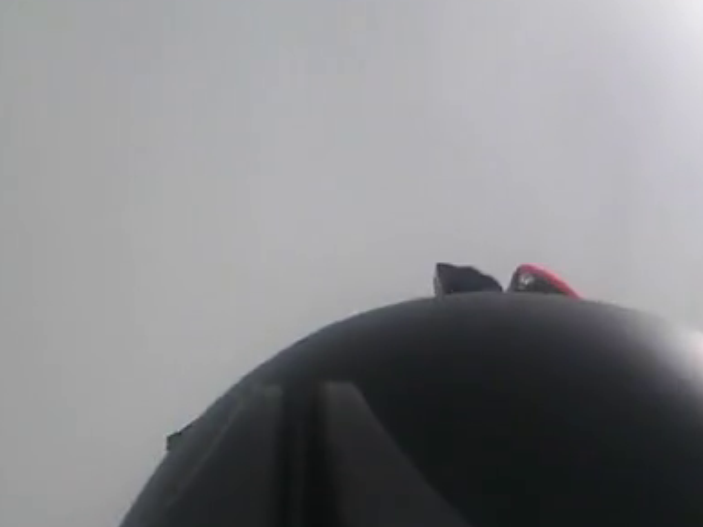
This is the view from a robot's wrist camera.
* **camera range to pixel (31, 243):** 48.1 centimeters
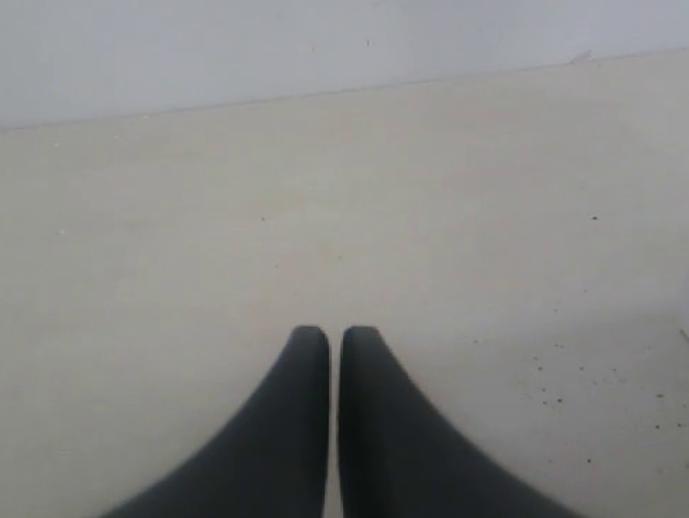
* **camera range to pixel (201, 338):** 39.5 centimeters
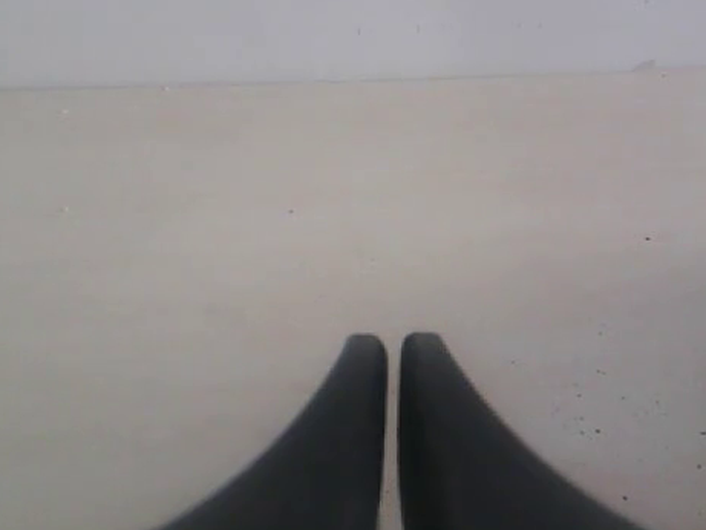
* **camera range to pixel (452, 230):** 46.5 centimeters
